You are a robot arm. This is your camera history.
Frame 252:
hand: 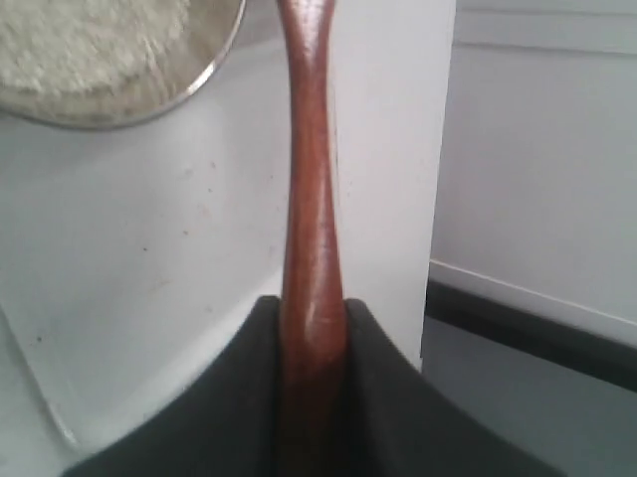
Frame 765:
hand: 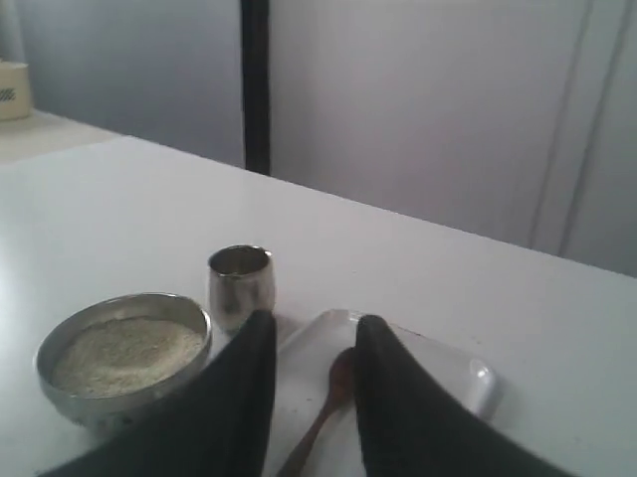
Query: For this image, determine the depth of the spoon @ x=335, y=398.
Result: 17.9 inches
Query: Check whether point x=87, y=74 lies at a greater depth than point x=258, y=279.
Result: Yes
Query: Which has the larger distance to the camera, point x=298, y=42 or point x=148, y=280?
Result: Point x=298, y=42
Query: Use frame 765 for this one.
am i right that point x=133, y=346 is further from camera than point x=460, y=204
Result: No
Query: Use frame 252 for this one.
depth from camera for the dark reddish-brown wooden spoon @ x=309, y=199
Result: 4.0 inches
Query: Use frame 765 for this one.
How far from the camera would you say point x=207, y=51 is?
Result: 50.2 inches
